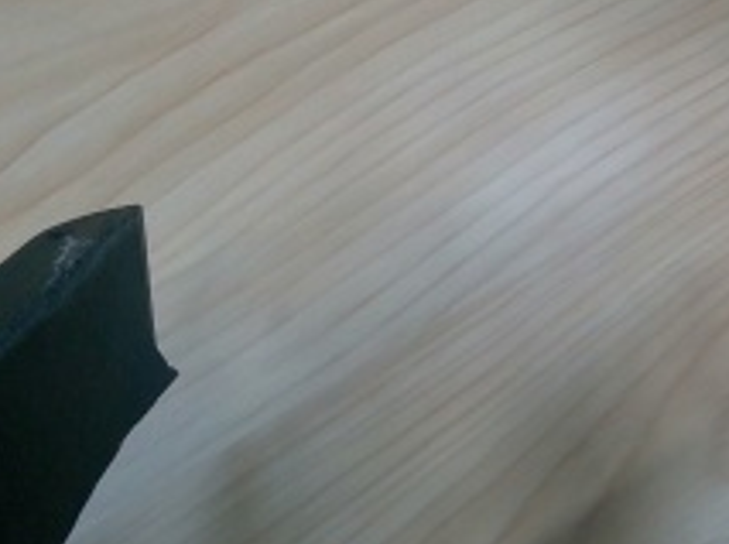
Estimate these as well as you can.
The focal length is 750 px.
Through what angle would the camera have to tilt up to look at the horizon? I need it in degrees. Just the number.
62
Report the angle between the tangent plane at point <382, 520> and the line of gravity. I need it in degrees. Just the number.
90
